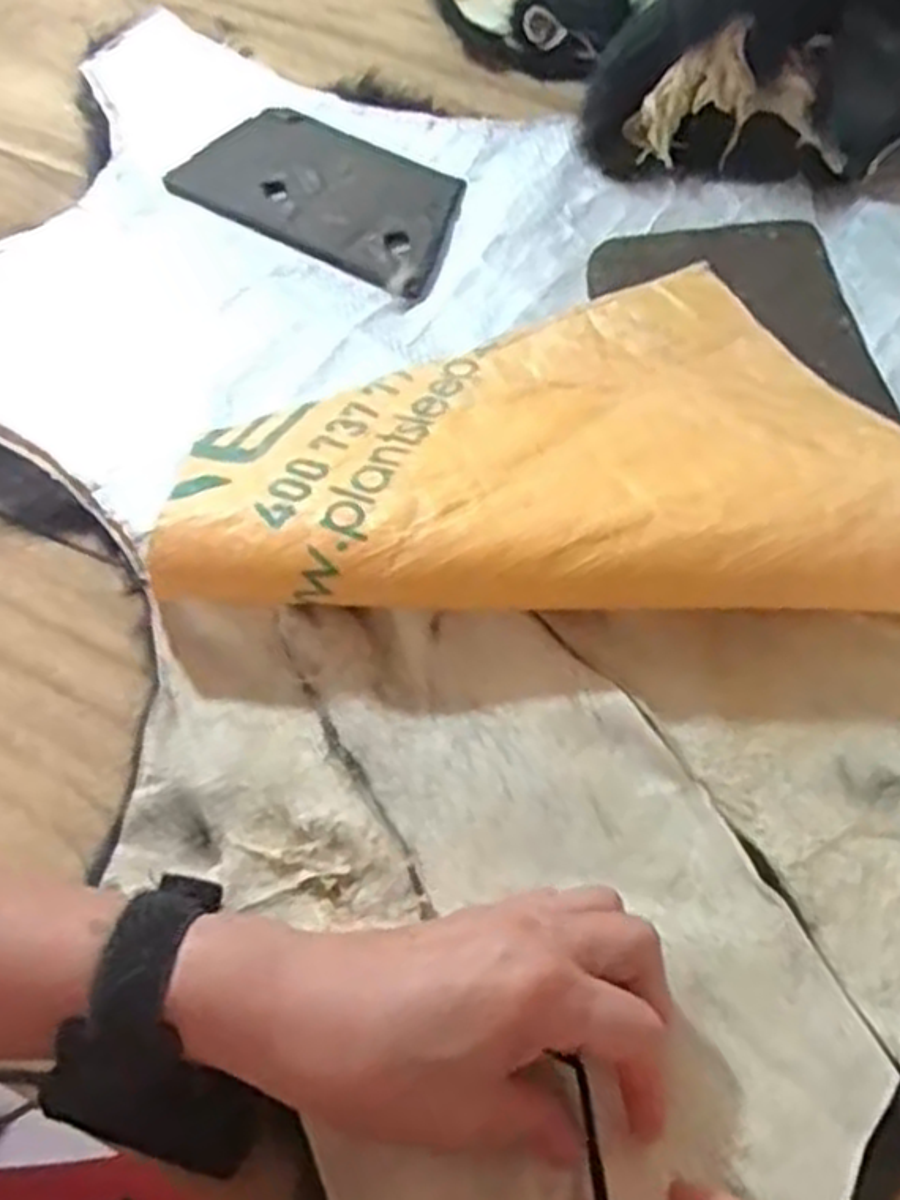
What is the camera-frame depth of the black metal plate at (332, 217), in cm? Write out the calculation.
Edges: (173, 169), (431, 287)
Actual size across the line of sight ≈ 16.1 cm
Size in pixels = √((431 − 173)² + (287 − 169)²) = 284 px
Focal length ≈ 1090 px
Distance from the camera = focal length × actual size ÷ size in pixels = 1090 × 16.1 ÷ 284 = 61.8 cm
